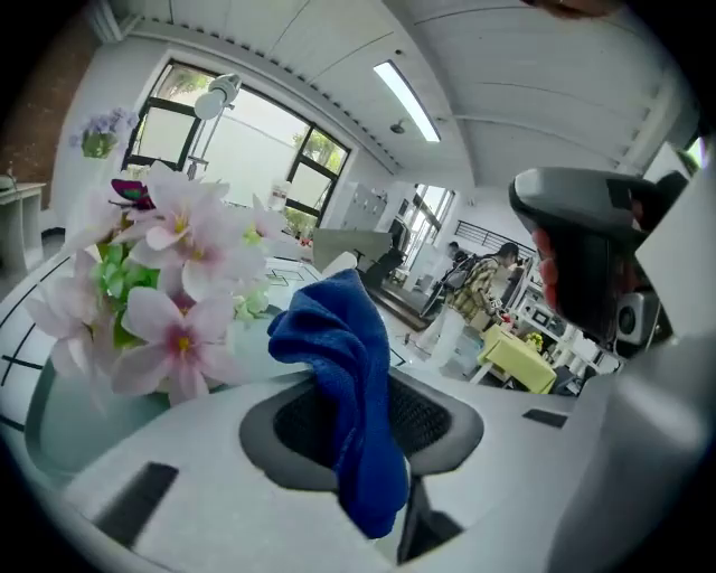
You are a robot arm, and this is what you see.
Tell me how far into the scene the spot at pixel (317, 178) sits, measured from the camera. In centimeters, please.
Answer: 289.3 centimeters
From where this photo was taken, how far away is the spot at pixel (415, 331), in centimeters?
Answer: 243.3 centimeters
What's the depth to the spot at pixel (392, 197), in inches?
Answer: 157.4 inches
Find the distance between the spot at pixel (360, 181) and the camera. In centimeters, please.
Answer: 322.9 centimeters
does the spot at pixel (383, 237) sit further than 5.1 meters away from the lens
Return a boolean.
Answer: false
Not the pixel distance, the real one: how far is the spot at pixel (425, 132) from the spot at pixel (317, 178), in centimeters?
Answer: 208.7 centimeters
